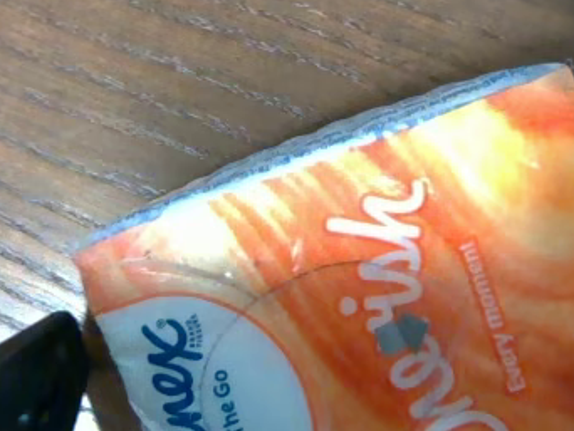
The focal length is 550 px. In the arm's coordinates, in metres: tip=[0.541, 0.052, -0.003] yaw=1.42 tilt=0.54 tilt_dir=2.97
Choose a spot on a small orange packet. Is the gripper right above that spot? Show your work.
Small orange packet: pixel (375, 295)
Spot straight below the gripper: (338, 350)
Offset right in the image ≈ 0.005 m
Offset up in the image ≈ 0.013 m
Image right, in the arm's axes = (cos(yaw), sin(yaw)) = (cos(1.42), sin(1.42)) = (0.150, 0.989)
Image up, in the arm's axes = (-sin(yaw), cos(yaw)) = (-0.989, 0.150)
Move = offset right * image right + offset up * image up = 0.005 * (0.150, 0.989) + 0.013 * (-0.989, 0.150) = (-0.012, 0.007) m
Target = tip + move = (0.541, 0.052) + (-0.012, 0.007) = (0.529, 0.059) m
Distance to move = sqrt((-0.012)^2 + 0.007^2) = 0.014 m
Lined up (within 0.02 m)? 0.014 < 0.02, so yes
